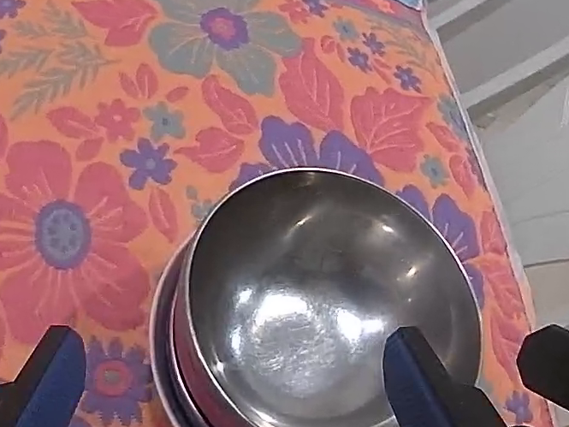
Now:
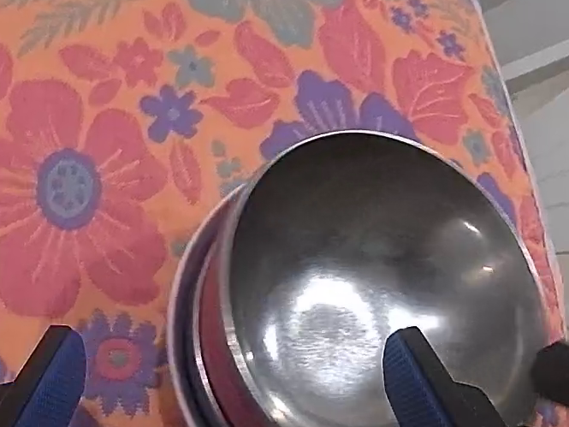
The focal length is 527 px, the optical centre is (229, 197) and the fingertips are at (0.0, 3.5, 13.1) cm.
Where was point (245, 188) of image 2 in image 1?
[199, 226]
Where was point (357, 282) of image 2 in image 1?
[308, 297]
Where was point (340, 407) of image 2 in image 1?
[304, 403]
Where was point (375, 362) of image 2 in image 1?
[334, 365]
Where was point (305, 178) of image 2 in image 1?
[252, 214]
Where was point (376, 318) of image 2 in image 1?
[329, 327]
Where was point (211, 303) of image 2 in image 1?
[181, 321]
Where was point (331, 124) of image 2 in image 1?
[293, 162]
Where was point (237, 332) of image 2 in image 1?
[205, 344]
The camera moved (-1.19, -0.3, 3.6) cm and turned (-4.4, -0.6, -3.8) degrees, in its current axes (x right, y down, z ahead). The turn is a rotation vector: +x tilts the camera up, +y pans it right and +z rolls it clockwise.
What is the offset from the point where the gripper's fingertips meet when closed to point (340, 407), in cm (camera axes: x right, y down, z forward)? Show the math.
Match in image 1: (304, 403)
Lens distortion: too large to triangulate
Depth ~ 15.5 cm
Right of the camera ~ 3.5 cm
Down from the camera ~ 6.7 cm
Offset = (right, down, depth) - fingertips = (3.5, 6.7, 15.5) - (0.0, 3.5, 13.1) = (3.5, 3.2, 2.4) cm
Between the fingers? no
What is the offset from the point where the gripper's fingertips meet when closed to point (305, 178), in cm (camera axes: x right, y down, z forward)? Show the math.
Match in image 1: (252, 214)
Lens distortion: small
Corrected for the turn = (252, 214) rotated by (4.4, 0.6, 3.8) degrees = (258, 175)
Parallax in x = 258 - 305 = -47 px
Pixels from centre = 258 - 229 = 29 px
Depth = (focal length * move right - pixels from centre * move ahead) / parallax = (527 * (-1.19) - 29 * 3.6) / (-47) = (-627.13 - 104.4) / (-47) = -731.53 / (-47) = 15.6 cm
Right of the camera = (x - centre x) * depth / focal length = (305 - 229) * 15.6 / 527 = 2.2 cm
Down from the camera = (y - centre y) * depth / focal length = (178 - 197) * 15.6 / 527 = -0.6 cm
Offset = (right, down, depth) - fingertips = (2.2, -0.6, 15.6) - (0.0, 3.5, 13.1) = (2.2, -4.1, 2.5) cm
Between the fingers? no
